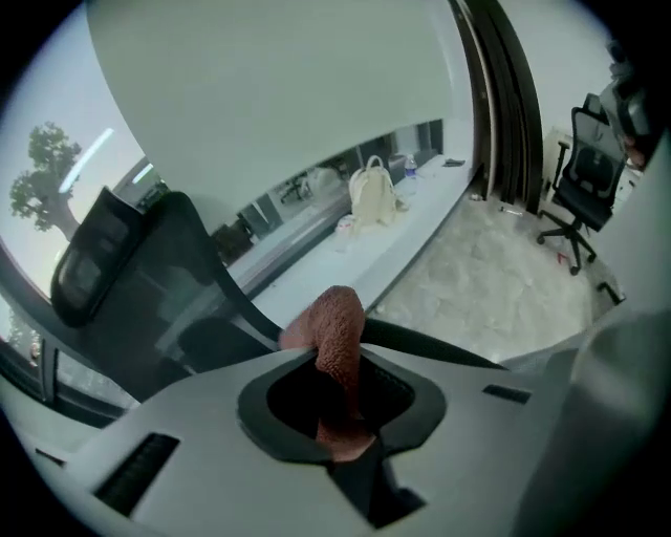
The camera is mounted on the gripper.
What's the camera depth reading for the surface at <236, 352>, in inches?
12.0
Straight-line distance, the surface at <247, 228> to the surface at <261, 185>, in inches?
20.2
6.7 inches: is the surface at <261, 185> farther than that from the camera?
Yes.
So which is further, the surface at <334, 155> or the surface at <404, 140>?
surface at <404, 140>
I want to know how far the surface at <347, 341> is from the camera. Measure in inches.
3.7
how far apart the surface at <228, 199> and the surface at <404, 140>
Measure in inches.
57.8
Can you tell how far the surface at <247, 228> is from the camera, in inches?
32.8
